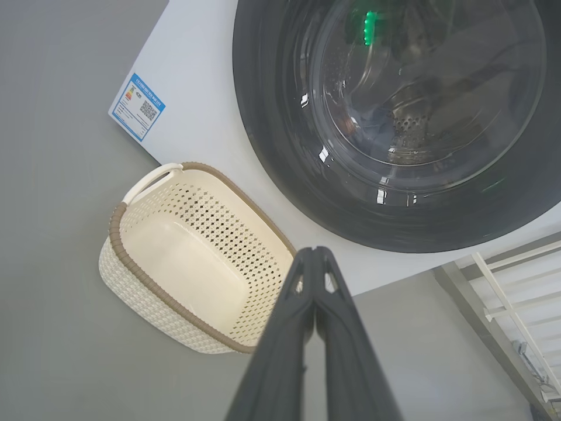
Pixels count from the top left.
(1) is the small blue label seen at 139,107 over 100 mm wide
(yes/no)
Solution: No
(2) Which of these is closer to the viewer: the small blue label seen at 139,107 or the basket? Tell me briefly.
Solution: The small blue label, I think.
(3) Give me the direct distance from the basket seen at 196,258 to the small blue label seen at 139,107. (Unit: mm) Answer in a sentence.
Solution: They're about 275 mm apart.
